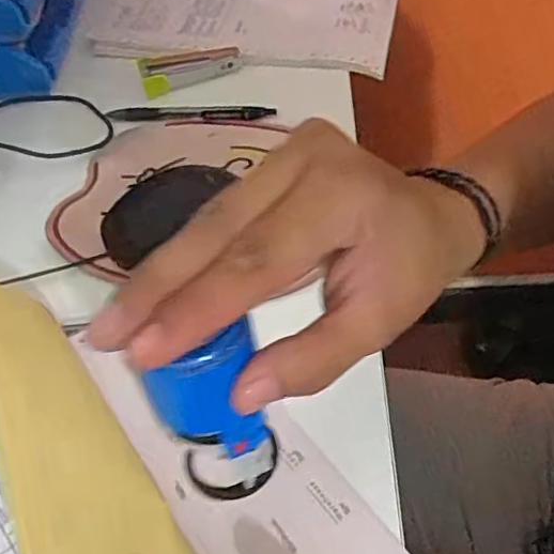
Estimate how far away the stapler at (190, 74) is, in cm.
54.8
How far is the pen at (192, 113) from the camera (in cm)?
51.7
